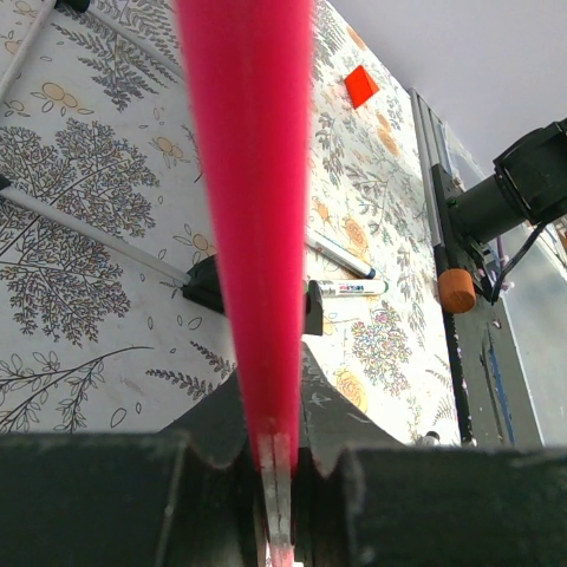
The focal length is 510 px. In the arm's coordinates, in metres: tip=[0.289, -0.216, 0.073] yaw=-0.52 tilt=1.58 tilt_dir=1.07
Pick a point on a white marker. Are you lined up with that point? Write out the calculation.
White marker: pixel (344, 288)
Where the gripper would land, going straight down: (155, 428)
Gap right in the image ≈ 0.112 m
Gap up in the image ≈ 0.132 m
Image right, in the arm's axes = (cos(yaw), sin(yaw)) = (cos(-0.52), sin(-0.52)) = (0.868, -0.497)
Image up, in the arm's axes = (-sin(yaw), cos(yaw)) = (0.497, 0.868)
Move = gap right × image right + gap up × image up = 0.112 × (0.868, -0.497) + 0.132 × (0.497, 0.868) = (0.163, 0.059) m
New position = tip + move = (0.289, -0.216) + (0.163, 0.059) = (0.452, -0.157) m
Length of the move = √(0.163² + 0.059²) = 0.173 m
Lined up (within 0.02 m)? 0.173 ≥ 0.02, so no
